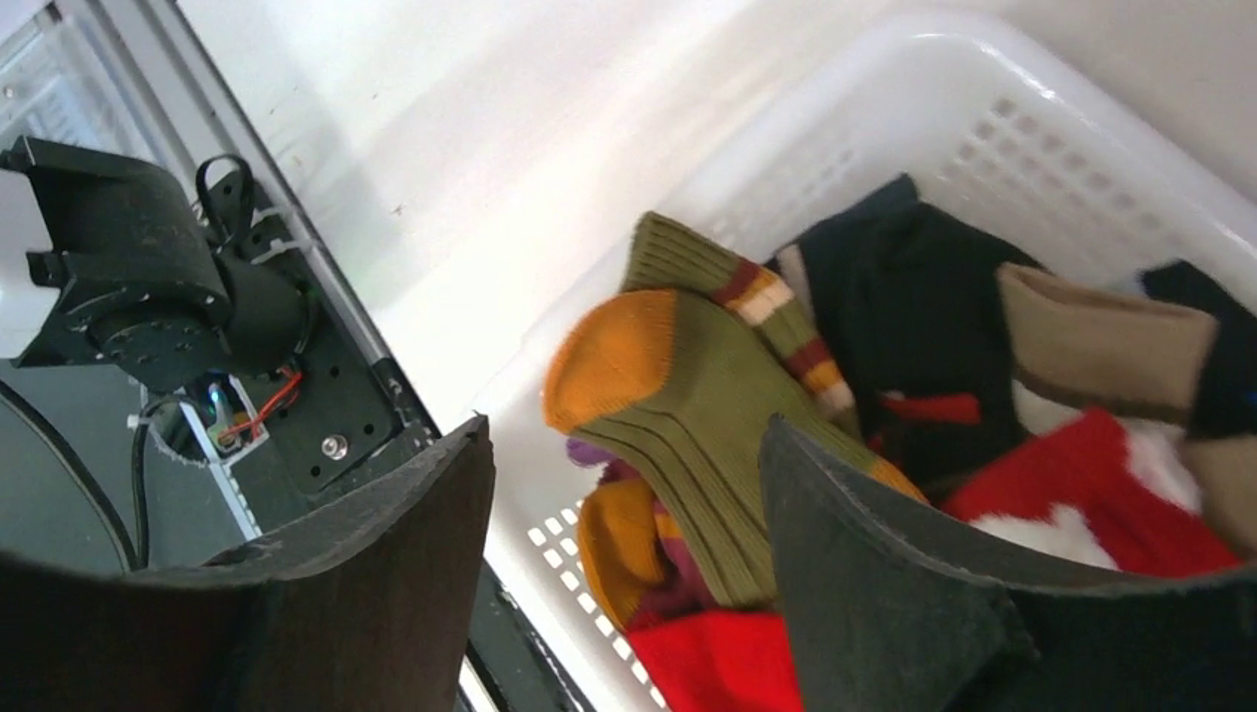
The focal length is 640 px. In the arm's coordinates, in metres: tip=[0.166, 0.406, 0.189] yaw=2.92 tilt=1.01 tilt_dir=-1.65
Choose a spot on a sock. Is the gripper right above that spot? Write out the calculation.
Sock: at (669, 386)
Spot straight below the gripper: (688, 426)
Offset right in the picture ≈ -0.005 m
Offset up in the picture ≈ 0.015 m
Picture right, in the arm's axes = (cos(yaw), sin(yaw)) = (cos(2.92), sin(2.92)) = (-0.976, 0.220)
Picture up, in the arm's axes = (-sin(yaw), cos(yaw)) = (-0.220, -0.976)
Move = offset right × picture right + offset up × picture up = -0.005 × (-0.976, 0.220) + 0.015 × (-0.220, -0.976) = (0.002, -0.016) m
Goal = tip + move = (0.166, 0.406) + (0.002, -0.016) = (0.168, 0.390) m
Distance to move = √(0.002² + (-0.016)²) = 0.016 m
Lined up (within 0.02 m)? 0.016 < 0.02, so yes
